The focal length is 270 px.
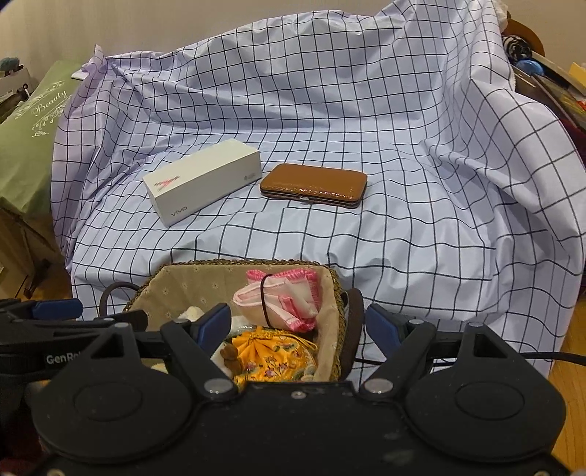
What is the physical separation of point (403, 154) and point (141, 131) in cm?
61.3

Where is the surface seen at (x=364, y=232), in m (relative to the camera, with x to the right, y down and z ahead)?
(0.081, -0.012, 0.339)

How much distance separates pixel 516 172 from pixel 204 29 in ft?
2.30

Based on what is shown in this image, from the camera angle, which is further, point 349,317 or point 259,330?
point 259,330

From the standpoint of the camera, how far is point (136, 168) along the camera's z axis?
1.777 feet

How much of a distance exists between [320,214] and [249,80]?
1.336 feet

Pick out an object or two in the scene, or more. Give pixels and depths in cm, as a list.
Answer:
- yellow embroidered pouch (271, 359): 22.9 cm

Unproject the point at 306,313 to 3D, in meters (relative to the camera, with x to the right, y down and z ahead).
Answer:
(0.006, 0.074, 0.277)

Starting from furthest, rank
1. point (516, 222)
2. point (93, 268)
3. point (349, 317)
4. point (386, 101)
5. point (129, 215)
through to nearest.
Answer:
point (386, 101) → point (129, 215) → point (93, 268) → point (516, 222) → point (349, 317)

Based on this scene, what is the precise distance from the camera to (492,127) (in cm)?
26.7

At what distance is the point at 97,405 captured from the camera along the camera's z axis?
0.128 ft

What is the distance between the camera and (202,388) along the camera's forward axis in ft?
0.17

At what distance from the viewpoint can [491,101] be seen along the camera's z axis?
251 millimetres

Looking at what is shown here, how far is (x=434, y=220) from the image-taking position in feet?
1.12

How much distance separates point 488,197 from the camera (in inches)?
12.35

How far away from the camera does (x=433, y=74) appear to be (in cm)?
45.8

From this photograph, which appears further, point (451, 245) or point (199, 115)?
point (199, 115)

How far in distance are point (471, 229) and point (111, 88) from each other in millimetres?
813
